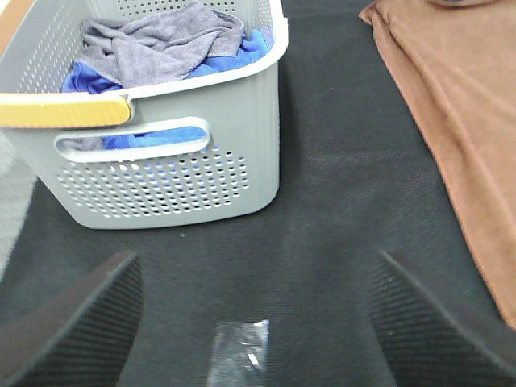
**Question:** Along the approach direction, how far is the grey basket at (222, 177) past the fingertips? Tell me briefly.
**Answer:** 24.5cm along the approach axis.

**Question:** Does the grey basket at (222, 177) lie on the left-hand or right-hand side of the gripper? Tell me briefly.
**Answer:** Should be left.

